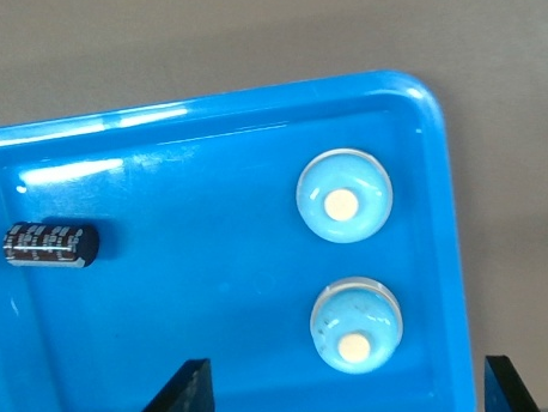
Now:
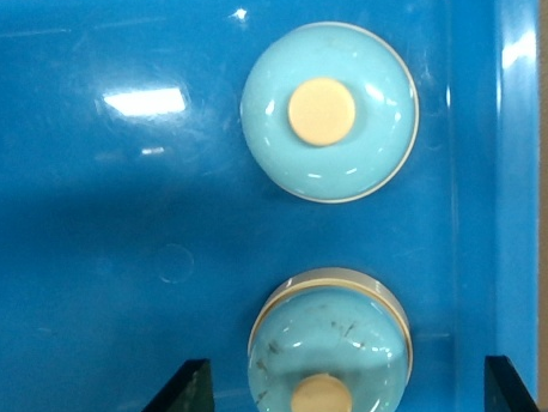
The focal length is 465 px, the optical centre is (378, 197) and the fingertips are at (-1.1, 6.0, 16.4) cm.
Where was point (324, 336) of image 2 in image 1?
[352, 314]
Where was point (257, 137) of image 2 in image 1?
[309, 216]
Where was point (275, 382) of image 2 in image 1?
[329, 339]
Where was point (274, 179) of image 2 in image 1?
[319, 235]
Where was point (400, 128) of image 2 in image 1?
[382, 201]
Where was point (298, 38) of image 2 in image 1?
[325, 165]
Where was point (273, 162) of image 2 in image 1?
[318, 228]
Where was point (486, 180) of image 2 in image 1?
[429, 229]
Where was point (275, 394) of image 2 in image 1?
[330, 346]
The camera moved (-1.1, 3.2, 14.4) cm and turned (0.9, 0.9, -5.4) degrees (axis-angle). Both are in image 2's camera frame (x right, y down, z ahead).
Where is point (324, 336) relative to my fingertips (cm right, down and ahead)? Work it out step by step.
In image 1: (352, 314)
Lens distortion: small
With the camera's turn undone = (352, 314) rotated by (-0.9, -0.9, 5.4) degrees = (333, 319)
Parallax in y = 319 - 336 = -17 px
Pixels from centre = 319 - 197 = 122 px
Depth = (focal length * move down - pixels from centre * move ahead) / parallax = (465 * 3.2 - 122 * 14.4) / (-17) = (1488 - 1756.8) / (-17) = -268.8 / (-17) = 15.8 cm
Right of the camera = (x - centre x) * depth / focal length = (324 - 378) * 15.8 / 465 = -1.8 cm
Down from the camera = (y - centre y) * depth / focal length = (336 - 197) * 15.8 / 465 = 4.7 cm
Offset = (right, down, depth) - fingertips = (-1.8, 4.7, 15.8) - (-1.1, 6.0, 16.4) = (-0.7, -1.3, -0.6) cm
Would the fingertips close on that exact spot? maybe
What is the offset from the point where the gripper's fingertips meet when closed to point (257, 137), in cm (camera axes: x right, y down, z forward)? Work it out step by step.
In image 1: (309, 216)
Lens distortion: small
With the camera's turn undone = (309, 216) rotated by (-0.9, -0.9, 5.4) degrees = (300, 216)
Parallax in y = 216 - 137 = 79 px
Pixels from centre = 216 - 197 = 19 px
Depth = (focal length * move down - pixels from centre * move ahead) / parallax = (465 * 3.2 - 19 * 14.4) / 79 = (1488 - 273.6) / 79 = 1214.4 / 79 = 15.4 cm
Right of the camera = (x - centre x) * depth / focal length = (257 - 378) * 15.4 / 465 = -4.0 cm
Down from the camera = (y - centre y) * depth / focal length = (137 - 197) * 15.4 / 465 = -2.0 cm
Offset = (right, down, depth) - fingertips = (-4.0, -2.0, 15.4) - (-1.1, 6.0, 16.4) = (-2.9, -8.0, -1.0) cm
Would the fingertips close on that exact spot? no
